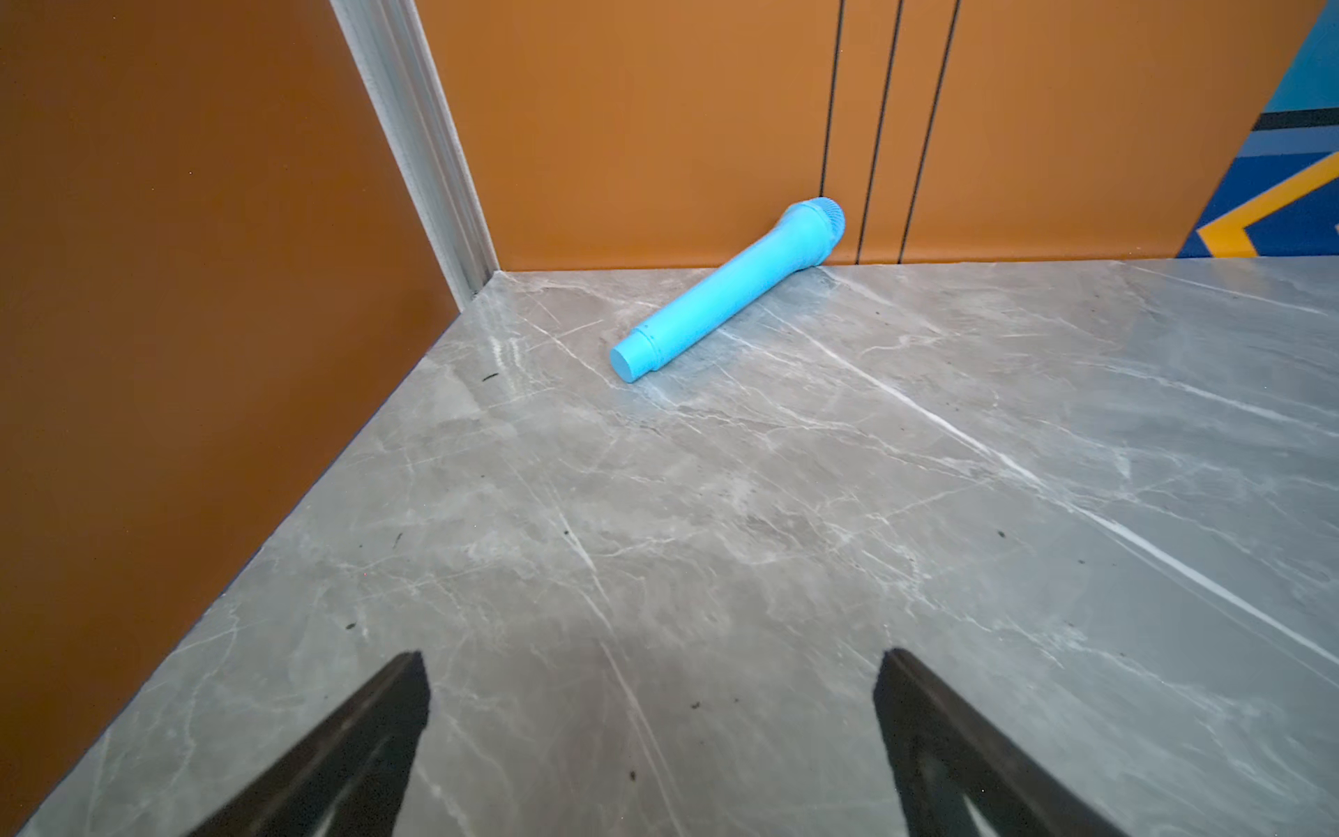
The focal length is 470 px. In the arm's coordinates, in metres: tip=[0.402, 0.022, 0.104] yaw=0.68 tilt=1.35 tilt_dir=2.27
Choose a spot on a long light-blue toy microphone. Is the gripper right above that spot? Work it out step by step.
Long light-blue toy microphone: at (727, 290)
Where the gripper would land: (677, 811)
Error right in the picture: about 0.053 m
Error up in the picture: about 0.268 m
Picture right, in the arm's axes = (cos(yaw), sin(yaw)) = (cos(0.68), sin(0.68)) = (0.778, 0.629)
Picture up, in the arm's axes = (-sin(yaw), cos(yaw)) = (-0.629, 0.778)
Move = error right * picture right + error up * picture up = 0.053 * (0.778, 0.629) + 0.268 * (-0.629, 0.778) = (-0.127, 0.242) m
New position = tip + move = (0.402, 0.022) + (-0.127, 0.242) = (0.275, 0.264) m
Length of the move = sqrt((-0.127)^2 + 0.242^2) = 0.273 m
Lined up (within 0.02 m)? 0.273 >= 0.02, so no
